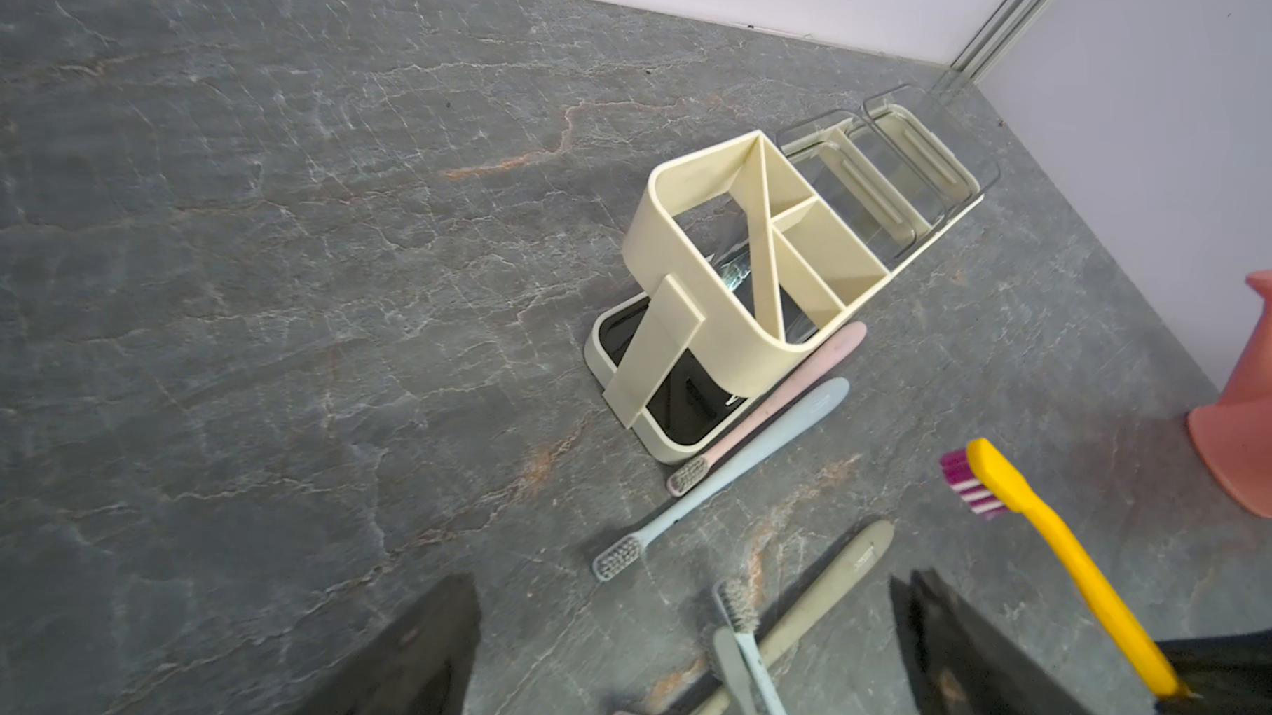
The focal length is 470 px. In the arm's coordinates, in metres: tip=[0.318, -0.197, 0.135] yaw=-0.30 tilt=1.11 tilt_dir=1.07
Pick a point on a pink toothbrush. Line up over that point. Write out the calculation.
Pink toothbrush: at (694, 478)
Where the gripper would land: (569, 640)
Offset right in the image: about 0.051 m
Offset up in the image: about 0.064 m
Image right, in the arm's axes = (cos(yaw), sin(yaw)) = (cos(-0.30), sin(-0.30)) = (0.955, -0.296)
Image up, in the arm's axes = (-sin(yaw), cos(yaw)) = (0.296, 0.955)
Move = offset right * image right + offset up * image up = 0.051 * (0.955, -0.296) + 0.064 * (0.296, 0.955) = (0.068, 0.046) m
Goal = tip + move = (0.318, -0.197) + (0.068, 0.046) = (0.386, -0.151) m
Length of the move = sqrt(0.068^2 + 0.046^2) = 0.082 m
Already lined up (within 0.02 m)? 0.082 >= 0.02, so no
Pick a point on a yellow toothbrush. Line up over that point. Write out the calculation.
Yellow toothbrush: at (983, 475)
Where the gripper would land: (569, 640)
Offset right in the image: about 0.098 m
Offset up in the image: about 0.036 m
Image right, in the arm's axes = (cos(yaw), sin(yaw)) = (cos(-0.30), sin(-0.30)) = (0.955, -0.296)
Image up, in the arm's axes = (-sin(yaw), cos(yaw)) = (0.296, 0.955)
Move = offset right * image right + offset up * image up = 0.098 * (0.955, -0.296) + 0.036 * (0.296, 0.955) = (0.104, 0.005) m
Goal = tip + move = (0.318, -0.197) + (0.104, 0.005) = (0.422, -0.192) m
Length of the move = sqrt(0.104^2 + 0.005^2) = 0.104 m
Already lined up (within 0.02 m)? 0.104 >= 0.02, so no
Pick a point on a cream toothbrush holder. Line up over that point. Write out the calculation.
Cream toothbrush holder: at (694, 347)
Where the gripper would land: (569, 640)
Offset right in the image: about 0.018 m
Offset up in the image: about 0.080 m
Image right, in the arm's axes = (cos(yaw), sin(yaw)) = (cos(-0.30), sin(-0.30)) = (0.955, -0.296)
Image up, in the arm's axes = (-sin(yaw), cos(yaw)) = (0.296, 0.955)
Move = offset right * image right + offset up * image up = 0.018 * (0.955, -0.296) + 0.080 * (0.296, 0.955) = (0.041, 0.071) m
Goal = tip + move = (0.318, -0.197) + (0.041, 0.071) = (0.359, -0.126) m
Length of the move = sqrt(0.041^2 + 0.071^2) = 0.082 m
Already lined up (within 0.02 m)? 0.082 >= 0.02, so no
